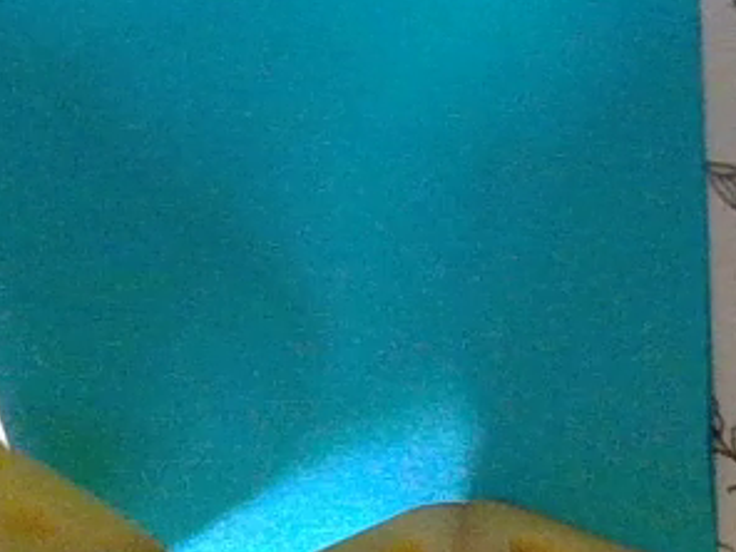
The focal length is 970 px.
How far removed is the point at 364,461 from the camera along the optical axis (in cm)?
9.8

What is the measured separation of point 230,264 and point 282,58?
2.4 centimetres

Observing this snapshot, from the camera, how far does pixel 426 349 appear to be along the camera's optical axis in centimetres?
8.6

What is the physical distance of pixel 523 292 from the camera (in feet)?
0.25

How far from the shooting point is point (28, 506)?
9.0 centimetres

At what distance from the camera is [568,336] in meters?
0.07

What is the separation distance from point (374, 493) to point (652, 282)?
44mm

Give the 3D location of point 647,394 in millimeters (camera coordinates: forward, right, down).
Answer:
(70, 20, 9)

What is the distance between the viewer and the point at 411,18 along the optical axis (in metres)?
0.07

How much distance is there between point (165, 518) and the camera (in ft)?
0.39

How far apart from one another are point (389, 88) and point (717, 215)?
28 mm

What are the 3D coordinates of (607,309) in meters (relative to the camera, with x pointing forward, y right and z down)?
(0.070, 0.017, 0.002)

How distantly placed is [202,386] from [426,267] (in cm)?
3.5

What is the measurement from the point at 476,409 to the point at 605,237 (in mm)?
24

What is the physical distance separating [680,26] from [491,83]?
0.053 feet

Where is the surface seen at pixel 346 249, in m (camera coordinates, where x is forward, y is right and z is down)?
(0.087, -0.002, -0.002)

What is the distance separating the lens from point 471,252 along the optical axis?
78 millimetres

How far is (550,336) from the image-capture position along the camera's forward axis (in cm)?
7.5
